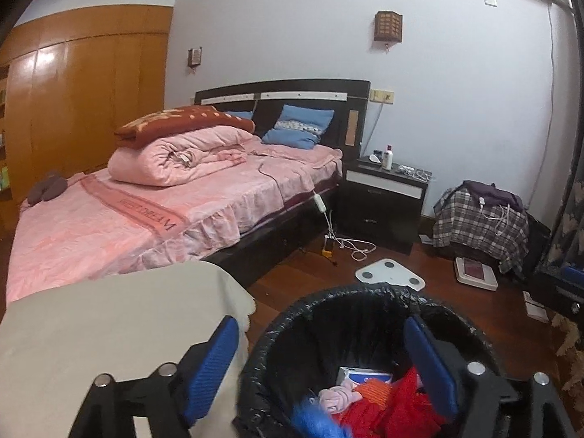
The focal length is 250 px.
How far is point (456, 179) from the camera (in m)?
1.481
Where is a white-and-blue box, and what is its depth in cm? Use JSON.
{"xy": [364, 376], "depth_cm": 39.1}
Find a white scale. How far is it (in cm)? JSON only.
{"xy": [389, 273], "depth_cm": 128.1}
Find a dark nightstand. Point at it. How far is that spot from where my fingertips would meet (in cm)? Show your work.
Where the fingertips would meet: at (320, 315), depth ~ 13.1 cm
Dark nightstand: at (383, 203), depth ~ 141.5 cm
Forward = object depth - fingertip depth = 141.5 - 13.1 = 128.4 cm
Right of the fingertips ~ 36.1 cm
Down from the fingertips ~ -29.8 cm
Total distance = sqrt(forward**2 + right**2 + down**2) = sqrt(128.4**2 + 36.1**2 + (-29.8)**2) = 136.7 cm
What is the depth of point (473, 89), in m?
1.164
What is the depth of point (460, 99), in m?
1.240
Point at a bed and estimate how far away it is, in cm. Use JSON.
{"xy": [156, 215], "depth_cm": 73.1}
